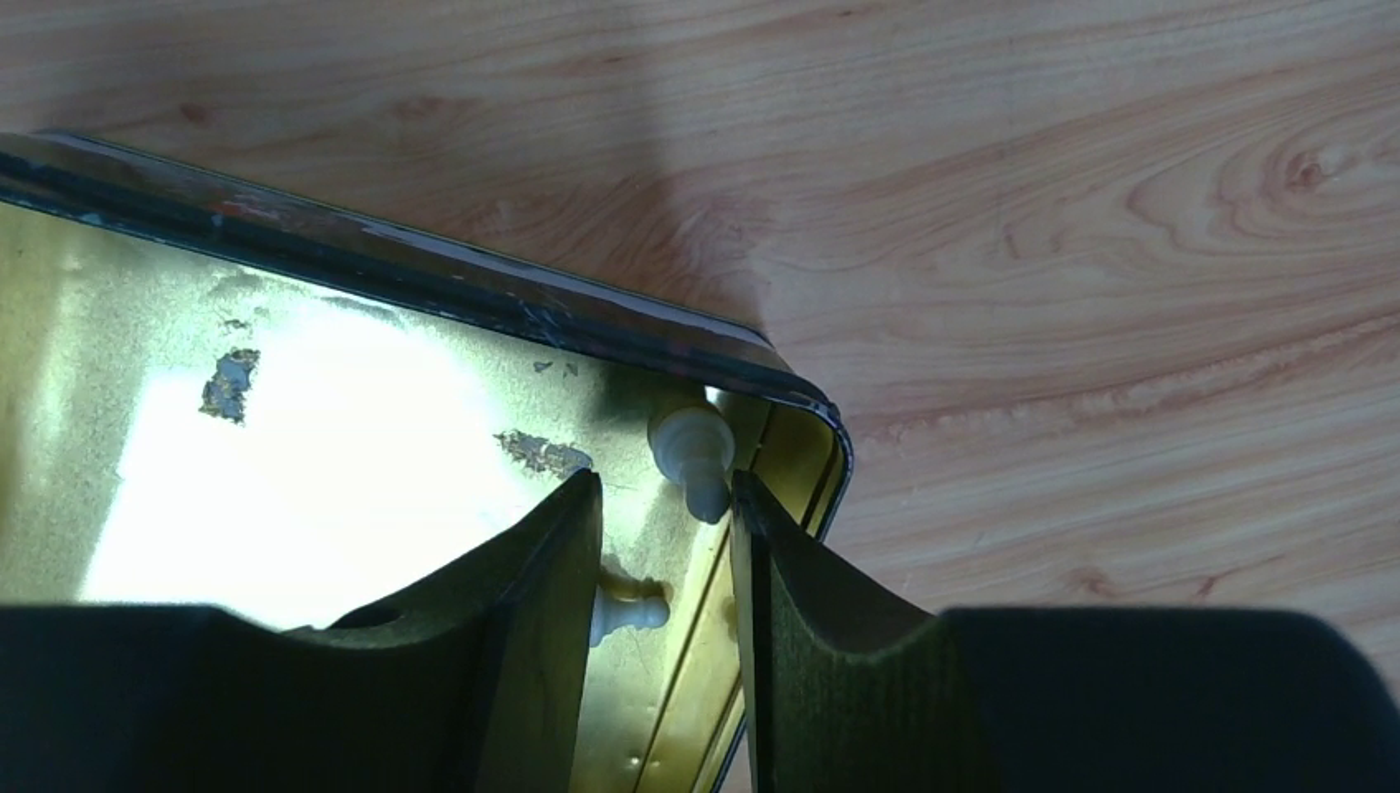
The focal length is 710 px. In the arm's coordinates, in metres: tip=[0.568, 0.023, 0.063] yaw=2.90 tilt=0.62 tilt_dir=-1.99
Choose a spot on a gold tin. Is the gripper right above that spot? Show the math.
Gold tin: pixel (331, 446)
Spot straight below the gripper: (663, 476)
Gap right in the picture ≈ -0.077 m
Gap up in the picture ≈ 0.002 m
Picture right, in the arm's axes = (cos(yaw), sin(yaw)) = (cos(2.90), sin(2.90)) = (-0.971, 0.239)
Picture up, in the arm's axes = (-sin(yaw), cos(yaw)) = (-0.239, -0.971)
Move = gap right × picture right + gap up × picture up = -0.077 × (-0.971, 0.239) + 0.002 × (-0.239, -0.971) = (0.074, -0.020) m
Goal = tip + move = (0.568, 0.023) + (0.074, -0.020) = (0.642, 0.003) m
Length of the move = √(0.074² + (-0.020)²) = 0.077 m
Lined up (within 0.02 m)? 0.077 ≥ 0.02, so no
